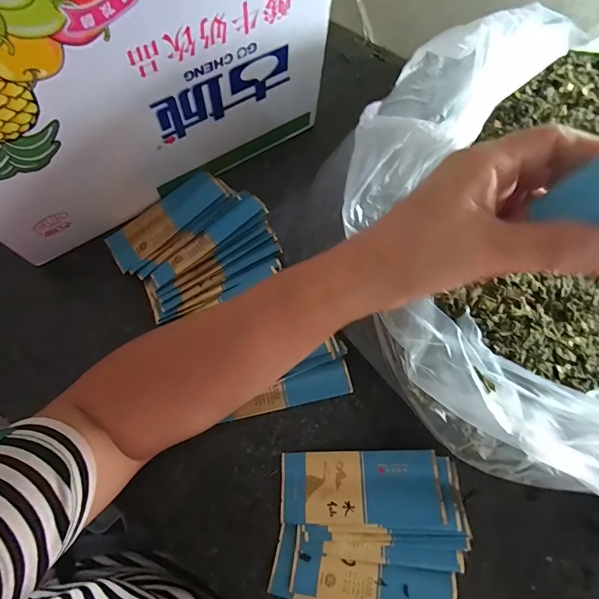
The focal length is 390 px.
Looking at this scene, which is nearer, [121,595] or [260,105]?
[121,595]

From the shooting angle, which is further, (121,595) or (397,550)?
(397,550)

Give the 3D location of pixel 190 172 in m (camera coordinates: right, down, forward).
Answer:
(-0.115, -0.133, 0.410)

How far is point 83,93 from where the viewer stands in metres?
0.276

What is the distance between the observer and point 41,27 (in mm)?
227

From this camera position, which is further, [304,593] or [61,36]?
[304,593]

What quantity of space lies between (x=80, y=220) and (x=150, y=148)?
0.331 ft

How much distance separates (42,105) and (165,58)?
9.3 centimetres

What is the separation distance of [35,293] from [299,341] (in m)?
0.303

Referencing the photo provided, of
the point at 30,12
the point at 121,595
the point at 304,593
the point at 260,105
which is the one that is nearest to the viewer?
the point at 30,12

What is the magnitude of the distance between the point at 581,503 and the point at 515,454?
7.05 inches

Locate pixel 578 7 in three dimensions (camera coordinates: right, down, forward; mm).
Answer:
(265, -278, 380)

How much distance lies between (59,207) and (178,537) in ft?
1.006

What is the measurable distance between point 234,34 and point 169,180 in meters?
0.152

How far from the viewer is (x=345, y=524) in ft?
1.014

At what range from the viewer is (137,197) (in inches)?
15.58

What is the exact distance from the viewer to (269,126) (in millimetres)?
420

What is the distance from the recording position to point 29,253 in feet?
1.228

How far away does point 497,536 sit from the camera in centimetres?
33.4

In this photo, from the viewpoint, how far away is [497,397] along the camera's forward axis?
0.740 feet

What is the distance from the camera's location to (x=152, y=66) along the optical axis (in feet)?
0.952

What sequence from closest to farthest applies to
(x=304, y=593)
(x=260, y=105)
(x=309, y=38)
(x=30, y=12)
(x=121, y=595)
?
(x=30, y=12)
(x=121, y=595)
(x=304, y=593)
(x=309, y=38)
(x=260, y=105)

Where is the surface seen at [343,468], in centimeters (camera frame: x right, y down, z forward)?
(3.7, 14.3, 32.9)
